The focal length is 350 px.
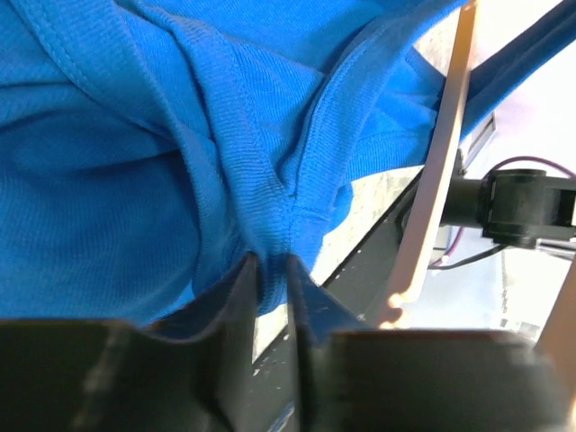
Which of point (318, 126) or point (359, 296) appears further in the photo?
point (359, 296)

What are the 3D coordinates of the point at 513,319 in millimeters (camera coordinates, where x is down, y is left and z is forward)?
(230, -518, 796)

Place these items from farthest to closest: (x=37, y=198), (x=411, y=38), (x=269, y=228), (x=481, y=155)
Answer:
(x=481, y=155) → (x=411, y=38) → (x=269, y=228) → (x=37, y=198)

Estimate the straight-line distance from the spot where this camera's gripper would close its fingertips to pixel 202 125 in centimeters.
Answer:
6.6

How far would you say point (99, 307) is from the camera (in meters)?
0.12

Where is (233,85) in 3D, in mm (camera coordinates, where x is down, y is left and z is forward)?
(-56, 23, 149)

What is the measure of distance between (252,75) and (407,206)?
12.50 inches

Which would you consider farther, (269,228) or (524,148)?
(524,148)

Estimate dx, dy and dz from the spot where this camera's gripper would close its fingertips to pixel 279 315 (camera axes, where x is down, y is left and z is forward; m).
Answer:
(0.063, 0.000, 0.143)

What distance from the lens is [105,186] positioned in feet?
0.45

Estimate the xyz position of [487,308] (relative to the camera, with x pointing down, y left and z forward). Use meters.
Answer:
(0.195, -0.435, 0.756)

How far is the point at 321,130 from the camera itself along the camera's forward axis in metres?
0.17

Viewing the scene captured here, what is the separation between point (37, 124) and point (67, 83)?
0.02 metres

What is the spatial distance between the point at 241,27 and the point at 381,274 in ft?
1.00

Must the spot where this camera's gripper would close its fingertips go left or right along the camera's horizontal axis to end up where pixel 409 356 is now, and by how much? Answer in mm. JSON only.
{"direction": "right", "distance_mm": 17}

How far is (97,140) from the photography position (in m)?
0.13

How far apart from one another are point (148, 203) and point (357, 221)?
24.9 centimetres

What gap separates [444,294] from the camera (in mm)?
553

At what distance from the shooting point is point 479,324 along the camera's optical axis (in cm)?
72.9

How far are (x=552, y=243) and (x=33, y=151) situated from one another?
0.82 meters

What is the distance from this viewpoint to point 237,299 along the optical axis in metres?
0.09

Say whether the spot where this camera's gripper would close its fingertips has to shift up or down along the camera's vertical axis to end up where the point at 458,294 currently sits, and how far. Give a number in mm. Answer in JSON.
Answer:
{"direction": "down", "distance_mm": 115}

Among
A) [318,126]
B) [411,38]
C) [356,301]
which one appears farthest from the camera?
[356,301]

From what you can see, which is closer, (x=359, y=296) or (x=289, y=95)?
(x=289, y=95)

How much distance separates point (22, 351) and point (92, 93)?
4.45 inches

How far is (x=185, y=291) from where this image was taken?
0.16m

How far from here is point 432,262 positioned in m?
0.51
